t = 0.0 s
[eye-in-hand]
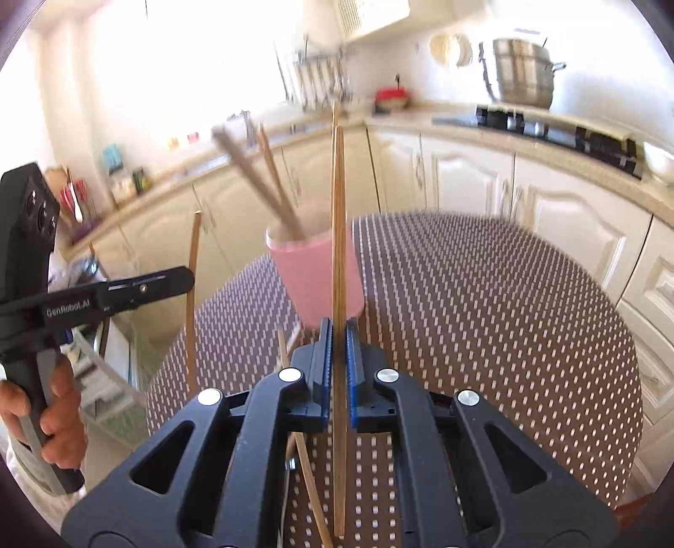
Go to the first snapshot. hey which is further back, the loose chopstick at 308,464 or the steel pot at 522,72 steel pot
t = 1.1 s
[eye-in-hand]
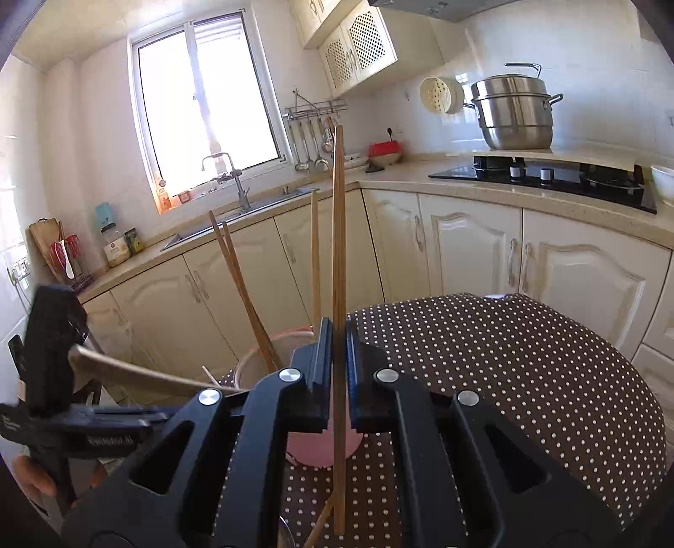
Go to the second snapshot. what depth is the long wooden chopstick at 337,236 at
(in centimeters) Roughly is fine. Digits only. 15
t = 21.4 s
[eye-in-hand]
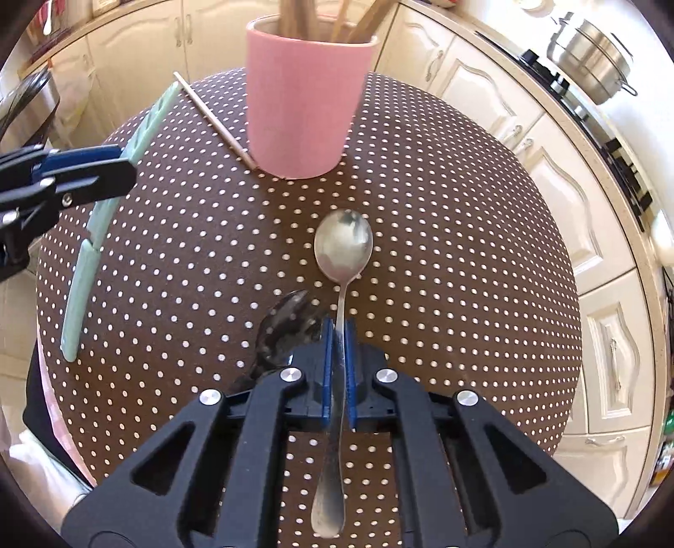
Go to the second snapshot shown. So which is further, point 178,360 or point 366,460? point 178,360
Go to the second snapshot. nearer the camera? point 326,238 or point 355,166 point 326,238
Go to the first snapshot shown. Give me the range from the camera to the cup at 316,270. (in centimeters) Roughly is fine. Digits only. 23
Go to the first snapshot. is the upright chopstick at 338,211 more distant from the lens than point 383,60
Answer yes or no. No.
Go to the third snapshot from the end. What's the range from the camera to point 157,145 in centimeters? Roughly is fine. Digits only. 123
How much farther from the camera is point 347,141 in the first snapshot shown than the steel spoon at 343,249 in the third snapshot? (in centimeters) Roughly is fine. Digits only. 104
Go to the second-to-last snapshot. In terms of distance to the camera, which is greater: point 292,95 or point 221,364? point 292,95
